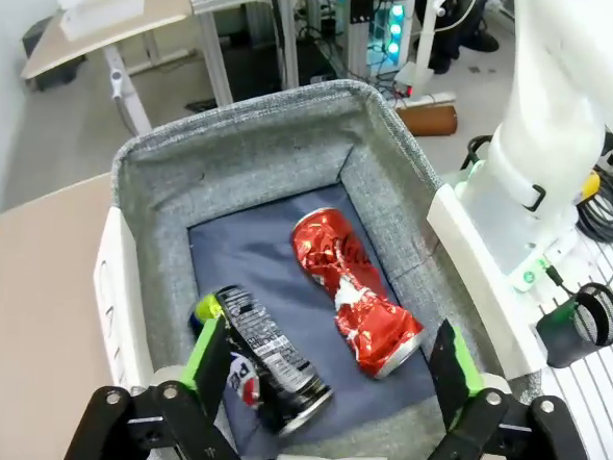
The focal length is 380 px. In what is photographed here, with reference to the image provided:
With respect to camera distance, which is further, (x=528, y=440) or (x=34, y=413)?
(x=34, y=413)

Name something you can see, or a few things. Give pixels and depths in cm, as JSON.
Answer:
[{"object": "dark can", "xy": [274, 358], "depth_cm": 24.0}, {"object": "red can", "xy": [355, 307], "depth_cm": 25.7}, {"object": "basket", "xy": [243, 157], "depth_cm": 32.8}]

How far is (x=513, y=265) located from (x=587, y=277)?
0.596ft

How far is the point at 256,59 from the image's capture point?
5.616 ft

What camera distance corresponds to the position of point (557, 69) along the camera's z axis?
9.48 inches

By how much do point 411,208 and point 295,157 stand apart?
0.118 meters

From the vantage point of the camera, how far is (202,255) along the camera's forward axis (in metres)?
0.331

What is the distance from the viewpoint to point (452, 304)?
0.893 feet

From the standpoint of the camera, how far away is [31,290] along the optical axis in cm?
32.0

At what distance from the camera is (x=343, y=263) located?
27.4cm

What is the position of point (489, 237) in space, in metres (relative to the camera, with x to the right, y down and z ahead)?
(0.216, 0.008, 0.410)

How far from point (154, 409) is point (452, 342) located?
0.328 feet

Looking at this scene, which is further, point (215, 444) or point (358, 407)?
point (358, 407)

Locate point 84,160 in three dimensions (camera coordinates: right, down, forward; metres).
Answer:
(-1.101, -0.351, 1.635)

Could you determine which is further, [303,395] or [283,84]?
[283,84]

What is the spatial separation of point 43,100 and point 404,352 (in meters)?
2.688

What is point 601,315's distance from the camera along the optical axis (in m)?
0.349

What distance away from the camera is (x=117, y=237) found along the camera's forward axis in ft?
0.760
